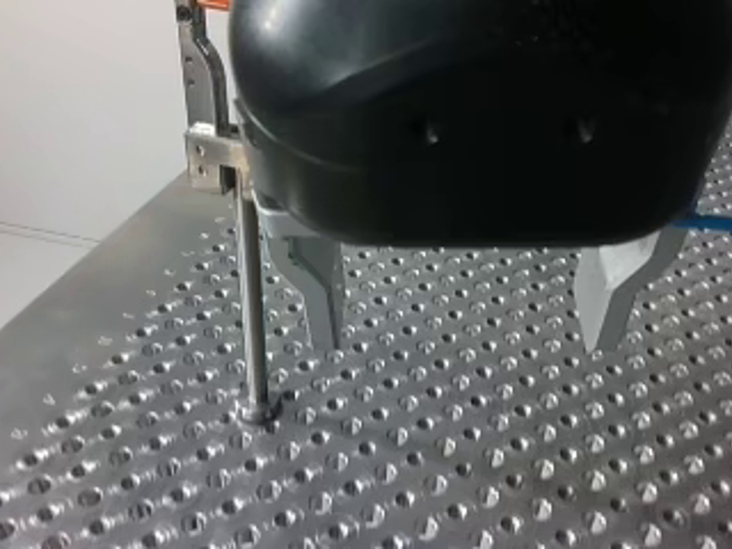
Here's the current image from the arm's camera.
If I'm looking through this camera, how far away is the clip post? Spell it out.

twenty-six centimetres

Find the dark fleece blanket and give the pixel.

not visible

